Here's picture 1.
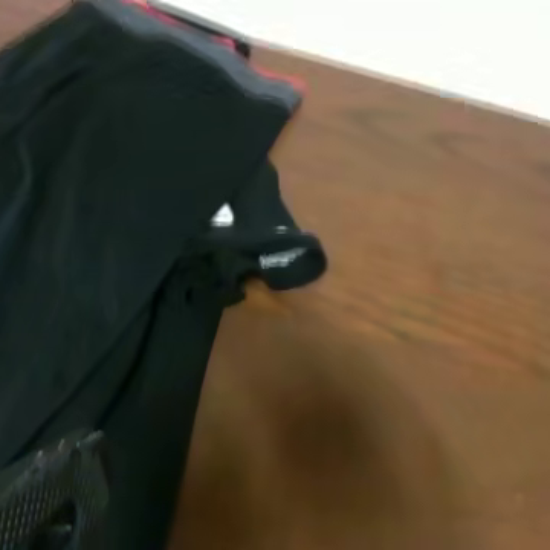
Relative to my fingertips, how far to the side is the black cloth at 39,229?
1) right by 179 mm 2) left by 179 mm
2)
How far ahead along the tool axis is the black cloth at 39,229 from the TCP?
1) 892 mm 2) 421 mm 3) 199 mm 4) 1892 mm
3)
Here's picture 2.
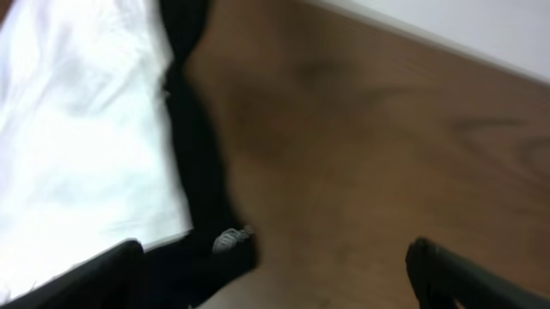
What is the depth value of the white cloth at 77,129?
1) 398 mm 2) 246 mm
2)
